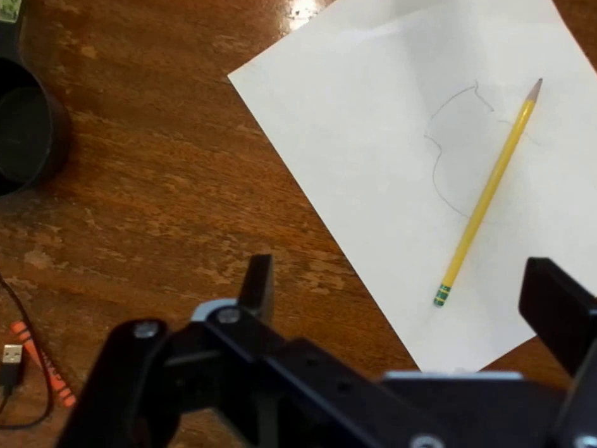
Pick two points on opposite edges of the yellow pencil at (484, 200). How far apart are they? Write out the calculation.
True size ≈ 17.7 cm
Edges: (436, 306), (540, 78)
Size in the image = √((540 − 436)² + (306 − 78)²) = 251 px
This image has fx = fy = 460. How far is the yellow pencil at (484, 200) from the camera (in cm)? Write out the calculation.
Depth = focal length × true size / size in the image = 460 × 17.7 / 251 = 32.4 cm
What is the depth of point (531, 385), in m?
0.094
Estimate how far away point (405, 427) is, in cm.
7.2
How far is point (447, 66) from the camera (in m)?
0.330
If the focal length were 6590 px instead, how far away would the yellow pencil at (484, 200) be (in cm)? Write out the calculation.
Depth = focal length × true size / size in the image = 6590 × 17.7 / 251 = 464.7 cm
